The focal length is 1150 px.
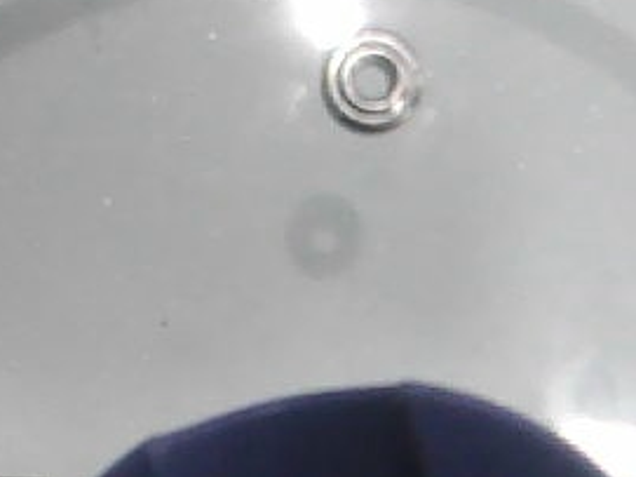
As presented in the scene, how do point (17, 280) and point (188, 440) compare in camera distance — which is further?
point (17, 280)

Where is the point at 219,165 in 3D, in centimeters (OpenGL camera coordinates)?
(-1.4, 1.0, -16.4)

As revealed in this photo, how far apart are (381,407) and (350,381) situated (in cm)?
8.7

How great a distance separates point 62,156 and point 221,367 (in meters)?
0.038

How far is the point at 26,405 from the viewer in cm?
16.8

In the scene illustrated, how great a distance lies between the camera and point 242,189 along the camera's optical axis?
16.5 centimetres

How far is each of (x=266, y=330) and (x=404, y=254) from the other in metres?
0.023

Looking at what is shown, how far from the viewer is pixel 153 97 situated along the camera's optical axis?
0.163 meters

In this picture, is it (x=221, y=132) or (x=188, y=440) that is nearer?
(x=188, y=440)

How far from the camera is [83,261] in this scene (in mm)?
166

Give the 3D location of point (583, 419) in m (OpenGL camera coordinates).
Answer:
(0.040, -0.027, -0.172)

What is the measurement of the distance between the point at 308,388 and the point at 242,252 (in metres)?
0.023

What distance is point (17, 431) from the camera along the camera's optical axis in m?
0.169

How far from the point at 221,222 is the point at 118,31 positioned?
0.030m

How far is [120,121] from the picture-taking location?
16.3 centimetres

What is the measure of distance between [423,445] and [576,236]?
9.1 centimetres

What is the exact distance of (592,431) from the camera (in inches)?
6.79

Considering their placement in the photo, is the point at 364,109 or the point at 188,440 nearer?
the point at 188,440

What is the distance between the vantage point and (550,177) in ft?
0.547

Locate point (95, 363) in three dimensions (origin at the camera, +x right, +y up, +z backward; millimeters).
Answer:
(-32, -18, -168)

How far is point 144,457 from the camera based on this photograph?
0.086 meters
